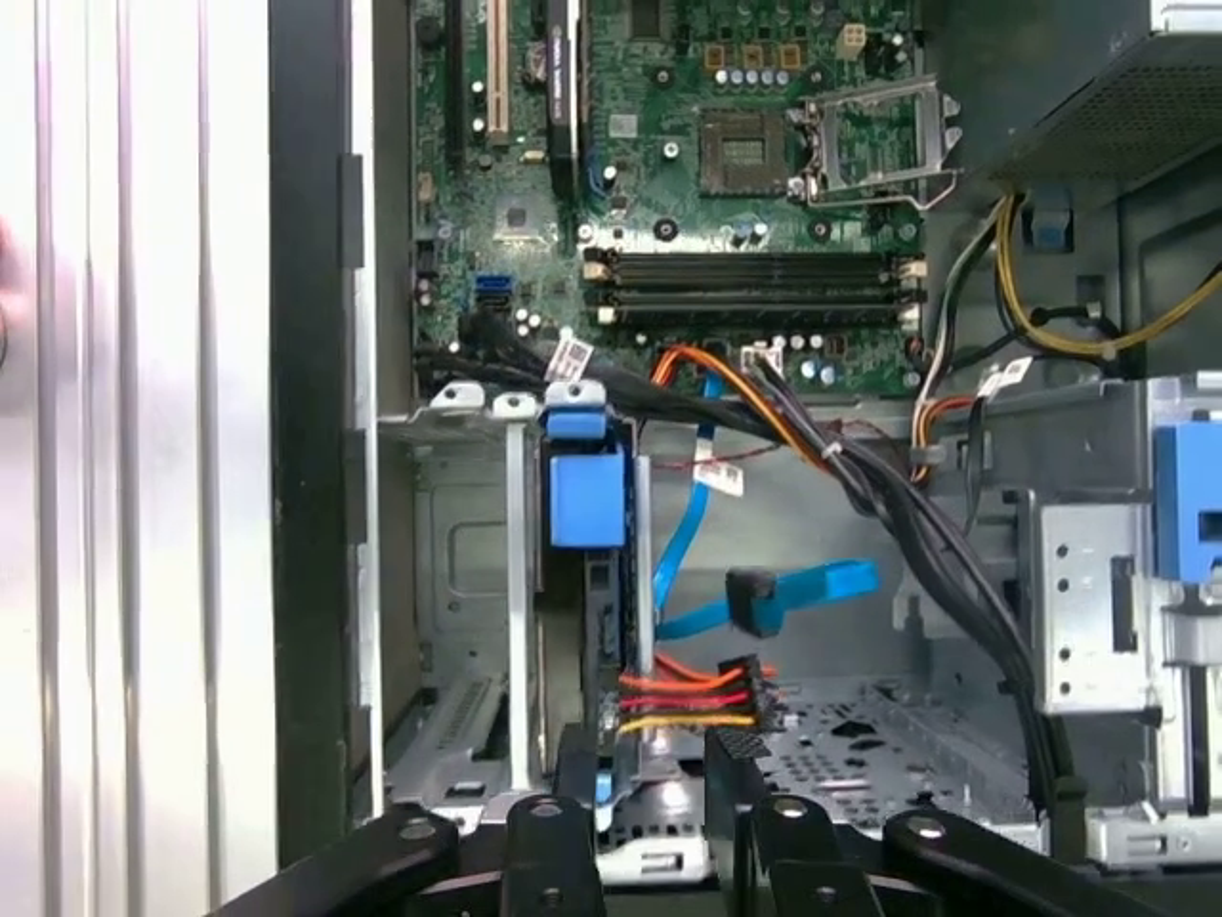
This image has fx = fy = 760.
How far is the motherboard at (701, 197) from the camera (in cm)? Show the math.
Real size ≈ 23.0 cm
Edges: (413, 197), (904, 197)
Size in pixels = 904 − 413 = 491 px
Depth = focal length × real size ÷ size in pixels = 760 × 23.0 ÷ 491 = 35.6 cm
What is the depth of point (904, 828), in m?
0.11
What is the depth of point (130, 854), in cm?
37.1
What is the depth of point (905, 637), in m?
0.38
